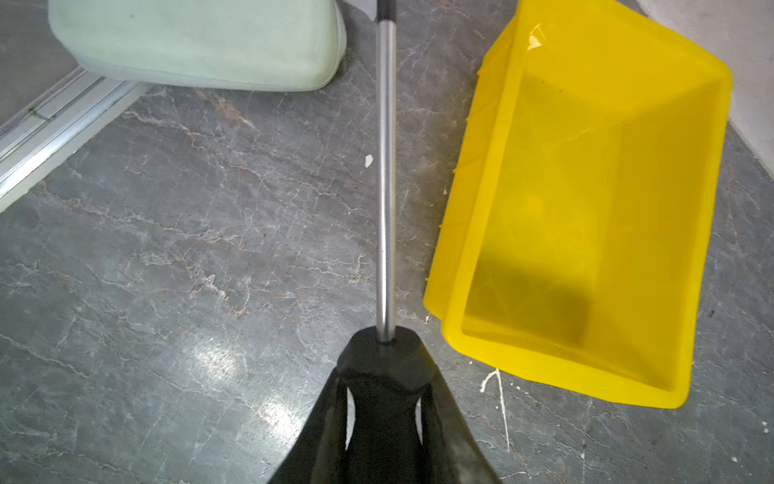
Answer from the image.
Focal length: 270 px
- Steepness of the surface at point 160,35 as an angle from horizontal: 11°
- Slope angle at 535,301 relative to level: 0°
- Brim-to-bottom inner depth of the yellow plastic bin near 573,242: 0.071 metres
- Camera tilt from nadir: 10°
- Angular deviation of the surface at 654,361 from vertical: 4°
